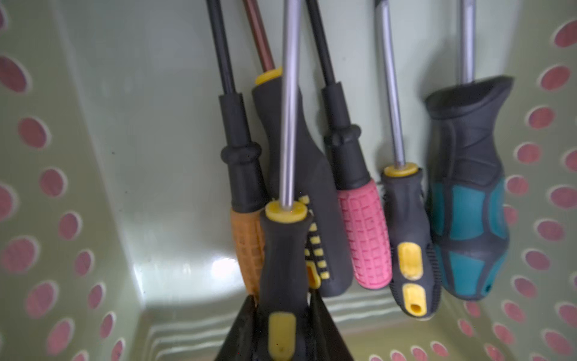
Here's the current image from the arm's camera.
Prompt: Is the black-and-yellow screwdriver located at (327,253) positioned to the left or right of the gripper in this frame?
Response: right

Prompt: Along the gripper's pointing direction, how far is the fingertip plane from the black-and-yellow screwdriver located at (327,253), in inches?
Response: 0.2 inches

